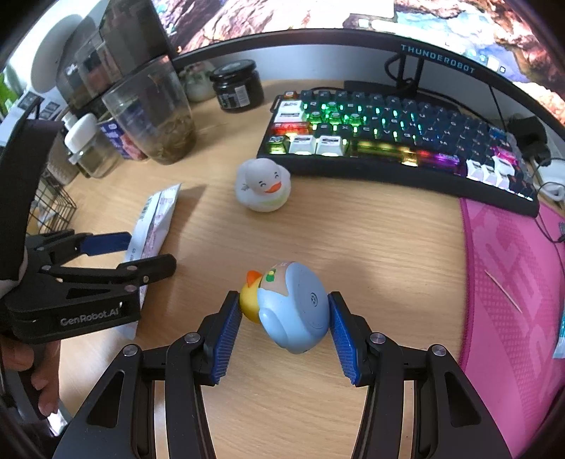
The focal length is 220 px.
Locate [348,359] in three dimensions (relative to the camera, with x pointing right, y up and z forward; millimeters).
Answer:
(26, -48, 73)

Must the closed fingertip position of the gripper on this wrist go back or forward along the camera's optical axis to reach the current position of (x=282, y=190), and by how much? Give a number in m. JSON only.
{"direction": "forward", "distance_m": 0.026}

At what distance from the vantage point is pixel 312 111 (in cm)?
18.6

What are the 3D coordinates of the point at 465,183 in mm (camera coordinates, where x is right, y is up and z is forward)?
(158, 47, 133)

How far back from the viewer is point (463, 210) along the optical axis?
0.141 meters

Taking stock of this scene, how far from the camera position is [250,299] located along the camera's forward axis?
4.19 inches

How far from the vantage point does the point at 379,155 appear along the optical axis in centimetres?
15.7

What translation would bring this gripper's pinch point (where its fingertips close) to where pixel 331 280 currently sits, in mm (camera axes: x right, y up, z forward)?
(32, 8, 11)

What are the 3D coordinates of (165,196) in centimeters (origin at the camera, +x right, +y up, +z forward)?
(-10.4, 3.7, 17.3)

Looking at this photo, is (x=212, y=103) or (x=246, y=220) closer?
(x=246, y=220)

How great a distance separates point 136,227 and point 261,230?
0.382 ft

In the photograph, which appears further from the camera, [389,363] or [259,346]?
[259,346]

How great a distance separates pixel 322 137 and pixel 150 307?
204 mm

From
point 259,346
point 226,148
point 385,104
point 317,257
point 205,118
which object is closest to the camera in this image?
point 259,346

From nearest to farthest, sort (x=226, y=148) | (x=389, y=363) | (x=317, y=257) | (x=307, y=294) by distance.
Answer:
(x=389, y=363)
(x=307, y=294)
(x=317, y=257)
(x=226, y=148)

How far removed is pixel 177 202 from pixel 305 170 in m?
0.128

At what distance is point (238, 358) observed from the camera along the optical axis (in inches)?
4.93

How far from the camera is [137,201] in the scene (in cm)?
21.6

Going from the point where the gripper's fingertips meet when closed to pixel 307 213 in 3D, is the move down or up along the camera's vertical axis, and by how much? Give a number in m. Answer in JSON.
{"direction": "up", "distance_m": 0.055}

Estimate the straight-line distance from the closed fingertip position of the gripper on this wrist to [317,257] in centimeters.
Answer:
3.8

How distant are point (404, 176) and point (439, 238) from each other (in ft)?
0.190

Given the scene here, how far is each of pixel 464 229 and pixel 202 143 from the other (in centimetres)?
29.5

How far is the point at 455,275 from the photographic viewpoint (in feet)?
0.401

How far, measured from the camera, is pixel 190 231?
179 mm

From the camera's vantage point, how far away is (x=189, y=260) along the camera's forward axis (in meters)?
0.166

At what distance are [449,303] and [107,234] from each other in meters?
0.284

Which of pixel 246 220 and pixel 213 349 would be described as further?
pixel 246 220
